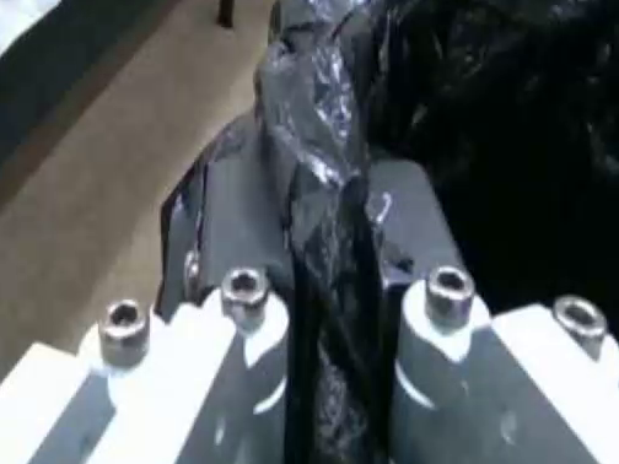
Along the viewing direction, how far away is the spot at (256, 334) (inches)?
3.6in.
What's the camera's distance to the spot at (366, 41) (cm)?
Depth: 12.0cm.
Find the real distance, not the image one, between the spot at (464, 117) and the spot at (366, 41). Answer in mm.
approx 66mm
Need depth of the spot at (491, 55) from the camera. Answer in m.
Depth: 0.165m.
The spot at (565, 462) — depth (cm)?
7.4cm from the camera.
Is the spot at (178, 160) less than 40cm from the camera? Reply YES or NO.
NO.
